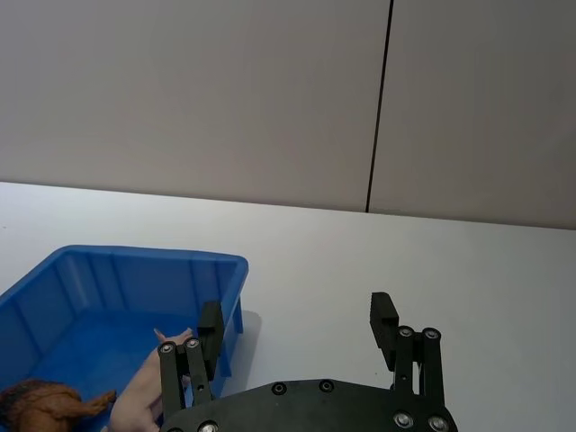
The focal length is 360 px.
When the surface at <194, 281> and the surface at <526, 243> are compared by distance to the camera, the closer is the surface at <194, 281>.
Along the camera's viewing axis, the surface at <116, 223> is 50.8 centimetres out.
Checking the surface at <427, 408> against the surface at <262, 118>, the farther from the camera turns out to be the surface at <262, 118>.
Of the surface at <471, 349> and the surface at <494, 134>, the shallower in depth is the surface at <471, 349>.
